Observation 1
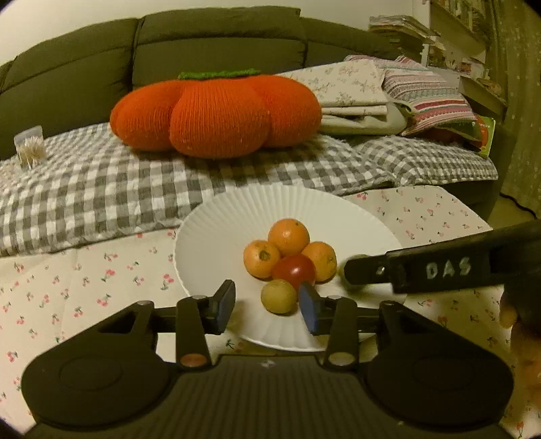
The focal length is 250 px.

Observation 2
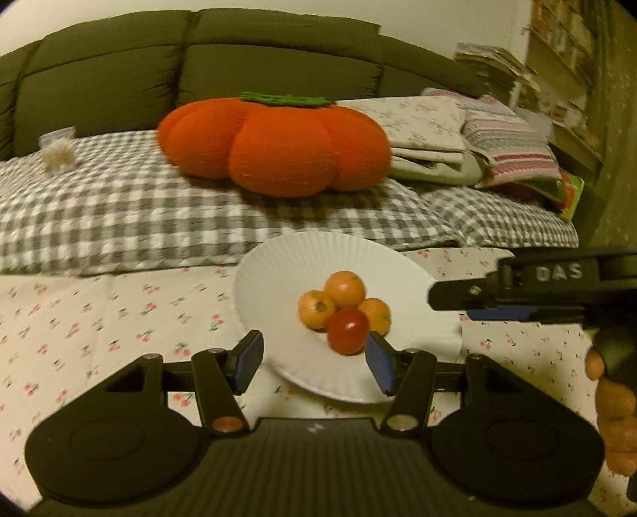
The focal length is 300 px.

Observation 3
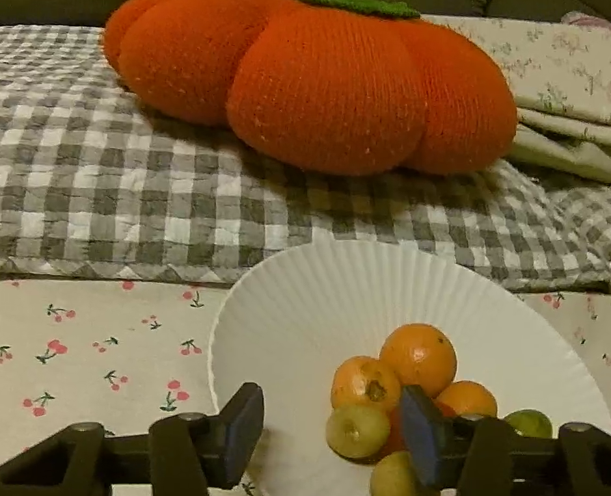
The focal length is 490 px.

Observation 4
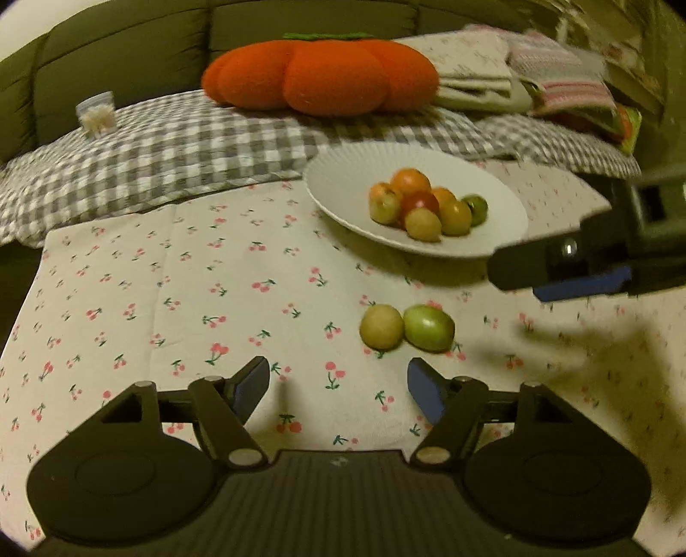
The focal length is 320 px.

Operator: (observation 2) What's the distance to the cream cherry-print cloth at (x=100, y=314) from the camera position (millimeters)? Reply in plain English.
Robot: The distance between the lens and the cream cherry-print cloth at (x=100, y=314) is 235 mm.
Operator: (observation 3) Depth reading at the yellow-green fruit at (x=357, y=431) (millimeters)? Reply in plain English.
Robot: In camera coordinates, the yellow-green fruit at (x=357, y=431) has a depth of 186 mm.
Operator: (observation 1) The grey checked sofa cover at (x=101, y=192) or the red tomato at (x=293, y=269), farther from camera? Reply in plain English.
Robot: Of the grey checked sofa cover at (x=101, y=192) and the red tomato at (x=293, y=269), the one sitting further away is the grey checked sofa cover.
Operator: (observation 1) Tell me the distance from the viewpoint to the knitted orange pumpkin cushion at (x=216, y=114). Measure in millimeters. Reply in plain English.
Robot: The distance between the lens and the knitted orange pumpkin cushion at (x=216, y=114) is 271 mm.
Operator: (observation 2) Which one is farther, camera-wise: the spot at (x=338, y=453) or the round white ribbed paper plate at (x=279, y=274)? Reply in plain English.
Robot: Out of the spot at (x=338, y=453) and the round white ribbed paper plate at (x=279, y=274), the one further from the camera is the round white ribbed paper plate at (x=279, y=274).
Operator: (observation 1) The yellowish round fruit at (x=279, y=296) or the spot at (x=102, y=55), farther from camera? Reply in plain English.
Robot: Seen from the camera, of the yellowish round fruit at (x=279, y=296) and the spot at (x=102, y=55) the further one is the spot at (x=102, y=55).
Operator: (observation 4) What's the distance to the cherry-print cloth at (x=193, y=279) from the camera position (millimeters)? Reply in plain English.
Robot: In camera coordinates, the cherry-print cloth at (x=193, y=279) has a depth of 239 mm.
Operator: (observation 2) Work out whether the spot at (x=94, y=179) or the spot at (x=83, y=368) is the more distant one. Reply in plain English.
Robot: Of the spot at (x=94, y=179) and the spot at (x=83, y=368), the more distant from the viewpoint is the spot at (x=94, y=179).
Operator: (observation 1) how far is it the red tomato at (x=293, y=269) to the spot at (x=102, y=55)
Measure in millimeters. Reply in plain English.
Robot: The Euclidean distance from the red tomato at (x=293, y=269) to the spot at (x=102, y=55) measures 863 mm.
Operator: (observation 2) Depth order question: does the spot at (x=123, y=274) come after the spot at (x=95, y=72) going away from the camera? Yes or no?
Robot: no
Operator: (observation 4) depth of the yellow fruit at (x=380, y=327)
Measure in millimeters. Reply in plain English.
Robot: The distance between the lens and the yellow fruit at (x=380, y=327) is 184 mm.
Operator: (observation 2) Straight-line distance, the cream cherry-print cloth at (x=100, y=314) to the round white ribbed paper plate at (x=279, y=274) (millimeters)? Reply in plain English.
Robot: The distance separating the cream cherry-print cloth at (x=100, y=314) and the round white ribbed paper plate at (x=279, y=274) is roughly 189 mm.
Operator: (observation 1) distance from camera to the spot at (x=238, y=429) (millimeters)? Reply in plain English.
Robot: The spot at (x=238, y=429) lies at roughly 38 mm from the camera.
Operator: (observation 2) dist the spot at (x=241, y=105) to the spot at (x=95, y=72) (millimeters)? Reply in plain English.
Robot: Taking depth into account, the spot at (x=241, y=105) and the spot at (x=95, y=72) are 624 mm apart.
